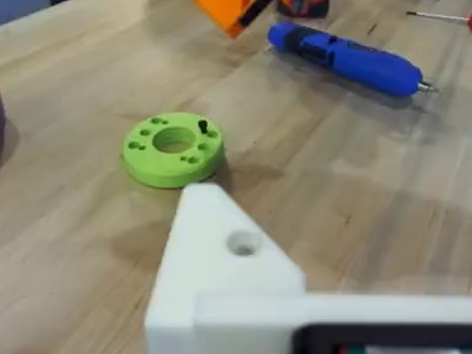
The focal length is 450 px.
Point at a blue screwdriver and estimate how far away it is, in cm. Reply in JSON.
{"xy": [364, 63], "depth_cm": 52.3}
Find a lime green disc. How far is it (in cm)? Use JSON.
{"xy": [174, 150], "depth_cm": 42.4}
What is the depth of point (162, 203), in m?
0.376
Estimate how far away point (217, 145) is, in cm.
40.8
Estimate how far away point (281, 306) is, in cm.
10.5
